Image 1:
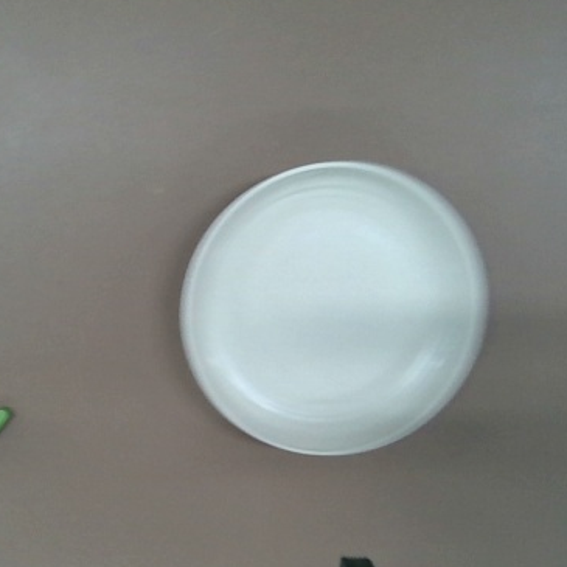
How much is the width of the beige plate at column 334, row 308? around 8.1 in
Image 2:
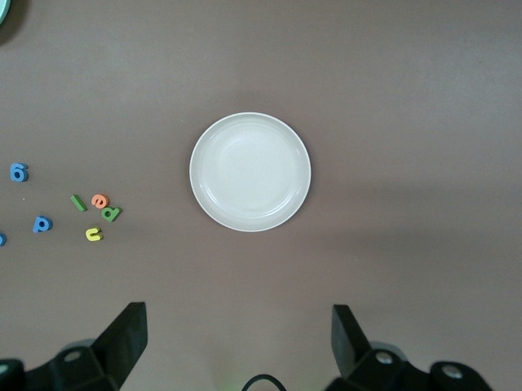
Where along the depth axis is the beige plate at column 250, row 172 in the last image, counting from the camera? around 21.2 in
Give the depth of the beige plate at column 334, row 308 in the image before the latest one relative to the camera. around 16.5 in
